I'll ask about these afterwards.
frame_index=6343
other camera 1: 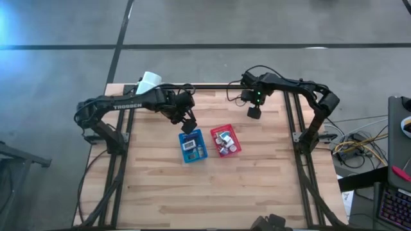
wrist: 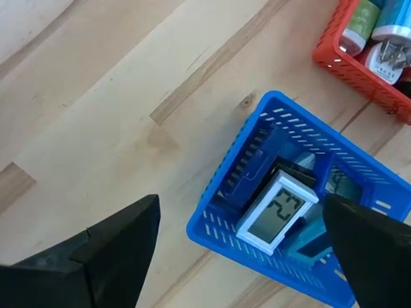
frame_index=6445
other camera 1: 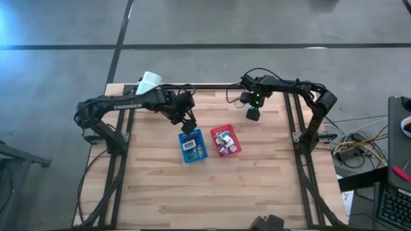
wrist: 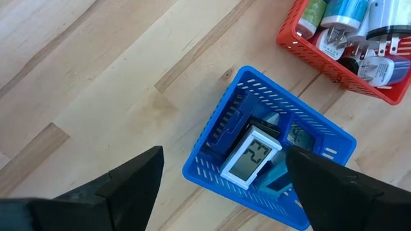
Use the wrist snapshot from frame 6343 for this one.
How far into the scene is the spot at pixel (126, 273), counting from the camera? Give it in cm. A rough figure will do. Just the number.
8

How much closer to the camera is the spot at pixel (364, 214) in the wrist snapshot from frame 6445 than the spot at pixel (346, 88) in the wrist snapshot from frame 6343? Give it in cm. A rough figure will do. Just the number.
19

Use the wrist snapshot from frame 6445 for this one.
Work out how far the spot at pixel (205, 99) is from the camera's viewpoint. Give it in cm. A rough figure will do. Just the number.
24

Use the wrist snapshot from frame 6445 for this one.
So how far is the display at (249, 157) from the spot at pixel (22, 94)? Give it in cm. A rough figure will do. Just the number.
23

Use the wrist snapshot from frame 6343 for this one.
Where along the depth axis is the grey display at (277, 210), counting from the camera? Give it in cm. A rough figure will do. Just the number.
21

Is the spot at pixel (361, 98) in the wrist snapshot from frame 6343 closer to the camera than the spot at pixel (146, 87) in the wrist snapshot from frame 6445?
no

